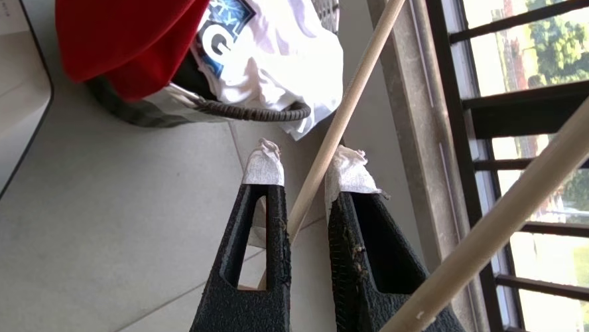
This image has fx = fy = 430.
So how far away from us is the spot at [0, 298] in this picture? Looks like 617 mm.
So how far away from us is the spot at [40, 227] in this picture? Looks like 656 mm.
So how far away from us is the spot at [485, 122] in this picture? Looks like 854 mm.
So how far away from us is the spot at [112, 313] in this picture? Looks like 723 mm.
So how far away from us is the spot at [65, 323] in this picture? Looks like 670 mm.
